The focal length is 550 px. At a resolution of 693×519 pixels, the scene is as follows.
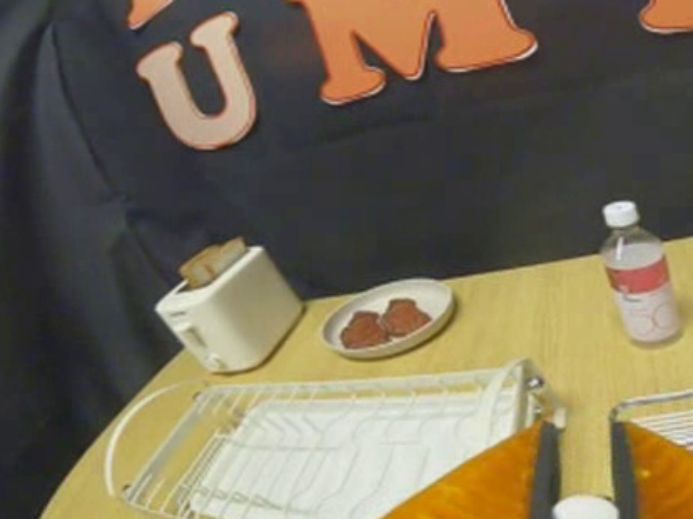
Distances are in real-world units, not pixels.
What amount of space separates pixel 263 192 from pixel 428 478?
2.000 ft

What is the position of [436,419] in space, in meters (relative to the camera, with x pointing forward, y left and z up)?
(0.509, -0.078, -0.178)

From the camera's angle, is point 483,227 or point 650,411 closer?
point 650,411

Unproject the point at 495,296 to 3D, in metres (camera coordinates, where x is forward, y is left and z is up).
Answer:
(0.707, -0.196, -0.057)

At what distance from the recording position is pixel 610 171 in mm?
644

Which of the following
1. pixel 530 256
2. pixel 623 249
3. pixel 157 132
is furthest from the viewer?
pixel 157 132

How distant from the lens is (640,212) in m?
0.657

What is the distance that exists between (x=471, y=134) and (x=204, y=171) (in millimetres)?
486

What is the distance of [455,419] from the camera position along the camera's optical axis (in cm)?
49.7

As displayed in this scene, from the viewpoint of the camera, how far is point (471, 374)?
0.504 m

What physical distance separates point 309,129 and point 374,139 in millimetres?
107

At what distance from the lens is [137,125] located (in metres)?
0.963

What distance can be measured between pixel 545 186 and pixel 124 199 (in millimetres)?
844

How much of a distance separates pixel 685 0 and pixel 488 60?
0.265 m

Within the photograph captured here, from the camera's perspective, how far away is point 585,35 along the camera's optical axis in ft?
1.866

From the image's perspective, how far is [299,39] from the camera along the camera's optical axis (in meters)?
0.734

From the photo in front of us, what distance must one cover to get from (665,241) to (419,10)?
496mm

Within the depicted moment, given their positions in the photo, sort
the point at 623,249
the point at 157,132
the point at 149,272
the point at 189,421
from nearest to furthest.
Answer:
1. the point at 623,249
2. the point at 189,421
3. the point at 157,132
4. the point at 149,272

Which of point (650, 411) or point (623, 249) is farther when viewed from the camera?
point (623, 249)

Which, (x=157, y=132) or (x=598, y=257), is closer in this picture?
(x=598, y=257)

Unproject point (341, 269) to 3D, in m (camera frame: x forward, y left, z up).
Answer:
(0.922, 0.010, -0.019)

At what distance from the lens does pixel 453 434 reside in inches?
18.83

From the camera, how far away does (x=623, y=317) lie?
47.2cm
